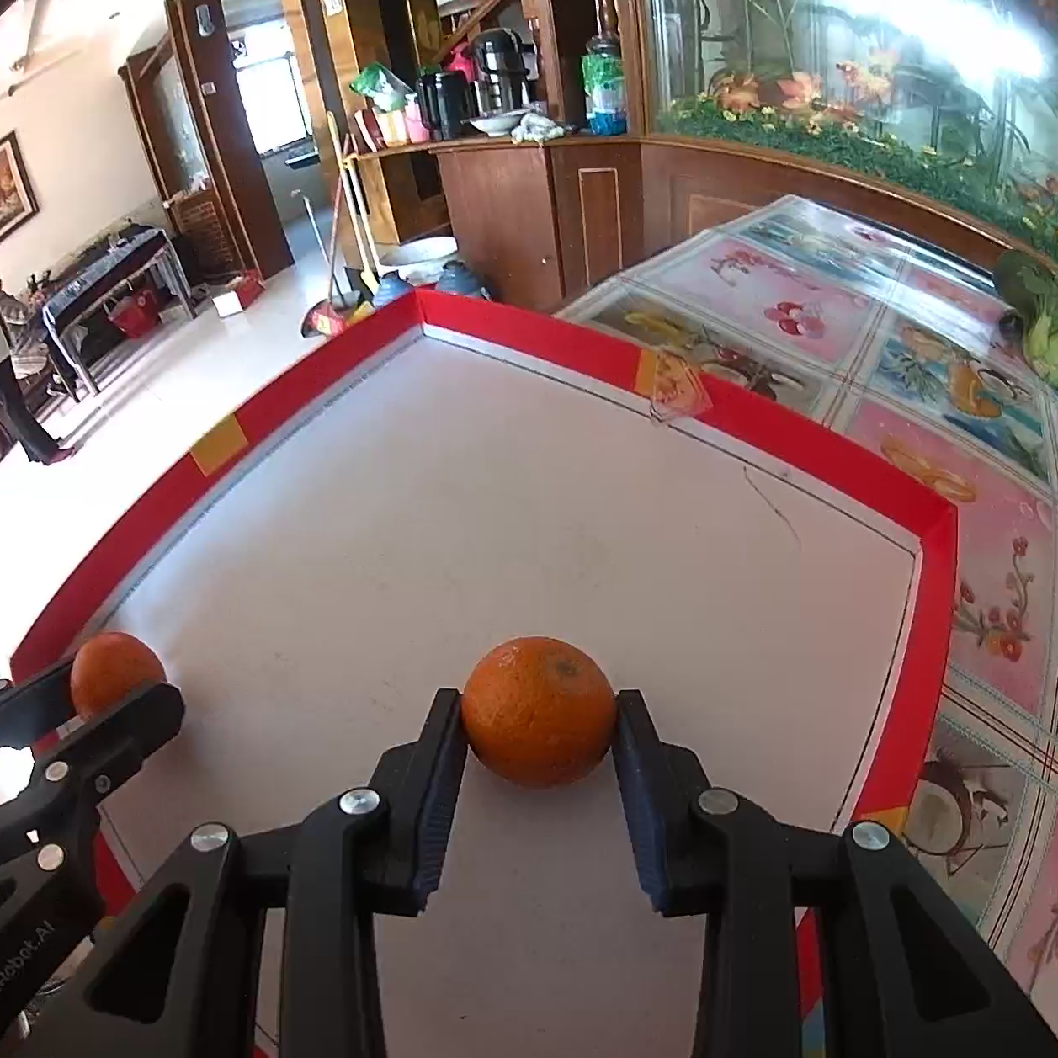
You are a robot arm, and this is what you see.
(1) Tell me how wide the orange at (537,704) is. Tell me briefly.
Solution: Just about 3.3 cm.
